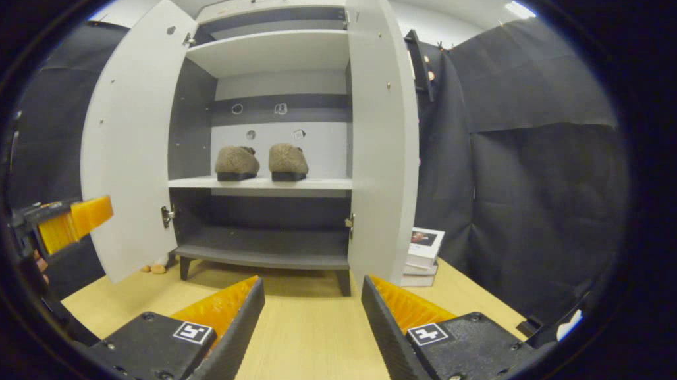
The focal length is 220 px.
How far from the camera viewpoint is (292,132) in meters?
0.676

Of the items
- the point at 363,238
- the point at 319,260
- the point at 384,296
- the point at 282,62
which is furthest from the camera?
the point at 282,62

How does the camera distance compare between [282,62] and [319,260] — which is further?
[282,62]

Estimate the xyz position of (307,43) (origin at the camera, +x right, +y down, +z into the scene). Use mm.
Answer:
(-69, -465, 444)

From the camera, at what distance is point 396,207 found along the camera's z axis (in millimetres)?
206

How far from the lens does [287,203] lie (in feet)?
2.238

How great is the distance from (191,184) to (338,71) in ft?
2.083

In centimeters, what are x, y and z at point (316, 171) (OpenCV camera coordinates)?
(-7.3, -6.9, 70.4)

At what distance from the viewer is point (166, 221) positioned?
37.9 centimetres

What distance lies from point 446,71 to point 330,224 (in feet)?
3.887

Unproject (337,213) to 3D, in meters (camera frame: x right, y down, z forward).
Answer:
(-0.002, 0.090, 0.696)

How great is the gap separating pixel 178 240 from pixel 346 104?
71.2 cm

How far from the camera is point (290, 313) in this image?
0.374m

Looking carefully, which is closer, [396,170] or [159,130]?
[396,170]

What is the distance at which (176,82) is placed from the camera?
370 mm

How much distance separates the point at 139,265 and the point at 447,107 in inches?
55.66

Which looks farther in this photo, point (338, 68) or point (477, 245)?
point (477, 245)

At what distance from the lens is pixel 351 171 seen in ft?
1.888

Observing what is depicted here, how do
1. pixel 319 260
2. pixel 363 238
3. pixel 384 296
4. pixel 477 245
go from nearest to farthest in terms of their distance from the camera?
pixel 384 296 → pixel 363 238 → pixel 319 260 → pixel 477 245

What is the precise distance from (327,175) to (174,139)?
50.0 centimetres

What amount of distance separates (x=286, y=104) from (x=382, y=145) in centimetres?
54.4

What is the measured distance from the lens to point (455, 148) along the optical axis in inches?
39.04

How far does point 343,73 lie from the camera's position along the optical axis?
651mm
